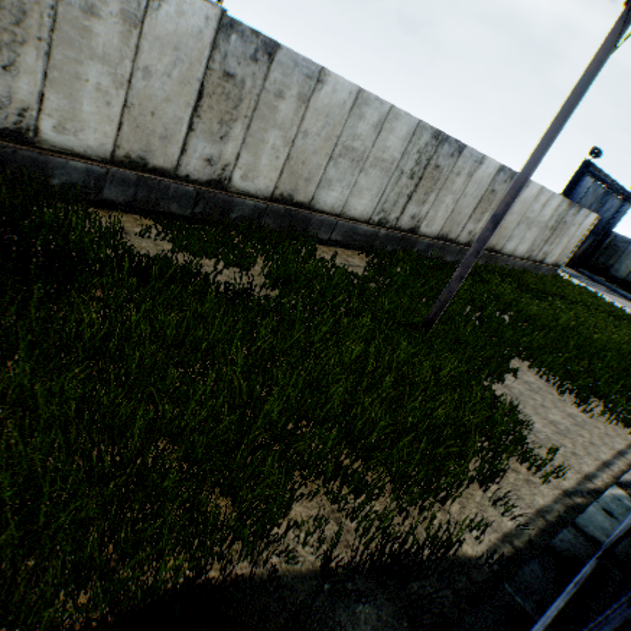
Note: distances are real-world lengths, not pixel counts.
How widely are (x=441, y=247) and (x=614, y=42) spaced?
9.33 metres

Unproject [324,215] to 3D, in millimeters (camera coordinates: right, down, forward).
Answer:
(187, -2569, 11925)

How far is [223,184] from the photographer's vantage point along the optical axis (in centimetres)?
959

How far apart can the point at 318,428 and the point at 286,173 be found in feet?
23.2

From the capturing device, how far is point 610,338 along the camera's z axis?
16108 mm

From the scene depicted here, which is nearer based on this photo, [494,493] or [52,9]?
[494,493]

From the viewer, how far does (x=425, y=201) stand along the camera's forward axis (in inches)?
562

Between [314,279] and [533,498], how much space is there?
5.32 meters

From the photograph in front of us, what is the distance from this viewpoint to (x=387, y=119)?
448 inches

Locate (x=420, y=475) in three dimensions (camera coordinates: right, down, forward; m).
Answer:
(1.17, 1.80, 5.28)

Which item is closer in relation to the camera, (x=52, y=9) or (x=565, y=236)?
(x=52, y=9)

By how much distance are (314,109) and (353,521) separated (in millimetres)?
8406

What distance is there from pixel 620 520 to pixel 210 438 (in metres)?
5.70

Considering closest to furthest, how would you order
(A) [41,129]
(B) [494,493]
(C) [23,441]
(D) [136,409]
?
(C) [23,441]
(D) [136,409]
(B) [494,493]
(A) [41,129]

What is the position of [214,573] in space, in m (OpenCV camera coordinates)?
(-0.77, 1.96, 3.45)

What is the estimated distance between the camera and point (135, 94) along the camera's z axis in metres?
7.55

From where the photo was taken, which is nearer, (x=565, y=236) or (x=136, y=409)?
(x=136, y=409)

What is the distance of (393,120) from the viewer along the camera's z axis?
1151 cm

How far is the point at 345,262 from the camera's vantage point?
39.9 ft

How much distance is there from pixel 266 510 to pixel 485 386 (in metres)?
5.74

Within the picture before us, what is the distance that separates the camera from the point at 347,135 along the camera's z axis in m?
10.9

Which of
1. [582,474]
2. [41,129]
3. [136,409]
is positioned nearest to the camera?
[136,409]

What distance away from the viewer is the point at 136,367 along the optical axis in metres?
4.71
